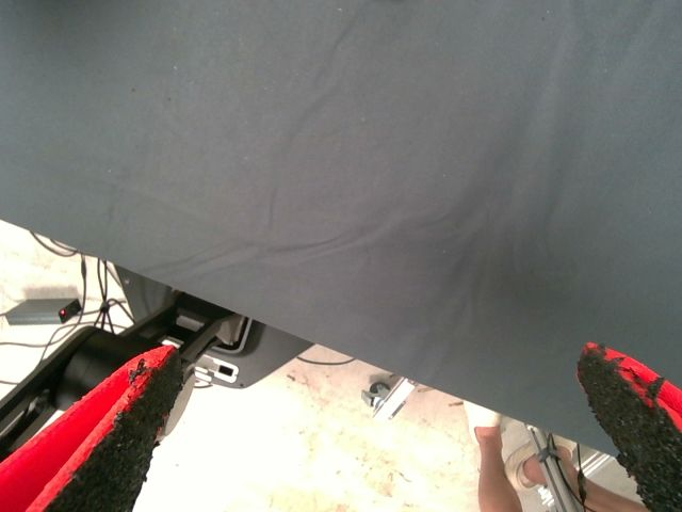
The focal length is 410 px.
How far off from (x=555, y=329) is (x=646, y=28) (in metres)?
0.21

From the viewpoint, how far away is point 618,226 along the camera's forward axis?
0.938 ft

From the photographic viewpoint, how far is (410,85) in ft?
0.89

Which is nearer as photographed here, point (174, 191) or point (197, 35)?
point (197, 35)

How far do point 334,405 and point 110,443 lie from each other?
1.50m

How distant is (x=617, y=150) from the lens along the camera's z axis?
268 mm

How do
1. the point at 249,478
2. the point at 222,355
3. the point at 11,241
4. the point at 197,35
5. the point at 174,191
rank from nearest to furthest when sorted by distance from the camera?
1. the point at 197,35
2. the point at 174,191
3. the point at 222,355
4. the point at 11,241
5. the point at 249,478

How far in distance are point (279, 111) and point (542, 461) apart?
113.3cm

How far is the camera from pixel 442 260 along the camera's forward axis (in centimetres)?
30.9

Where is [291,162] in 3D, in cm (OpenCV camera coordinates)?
(-4.0, -6.3, 29.5)

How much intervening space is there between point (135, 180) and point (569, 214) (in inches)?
12.65

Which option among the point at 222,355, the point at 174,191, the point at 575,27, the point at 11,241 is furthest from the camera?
the point at 11,241

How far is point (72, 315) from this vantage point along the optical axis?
4.667 feet

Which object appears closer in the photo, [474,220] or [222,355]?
[474,220]

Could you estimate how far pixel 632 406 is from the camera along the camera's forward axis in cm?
7.9

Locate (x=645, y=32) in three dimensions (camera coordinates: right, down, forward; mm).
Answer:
(178, -130, 243)

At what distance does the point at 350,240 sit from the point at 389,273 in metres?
0.04

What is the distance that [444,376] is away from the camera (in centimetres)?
34.3

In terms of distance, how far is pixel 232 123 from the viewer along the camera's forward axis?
0.29m

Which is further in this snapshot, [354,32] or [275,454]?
[275,454]

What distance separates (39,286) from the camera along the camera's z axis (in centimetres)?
143.7

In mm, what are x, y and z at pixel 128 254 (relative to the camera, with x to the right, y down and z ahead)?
(-181, 4, 336)

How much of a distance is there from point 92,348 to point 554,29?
0.65 metres
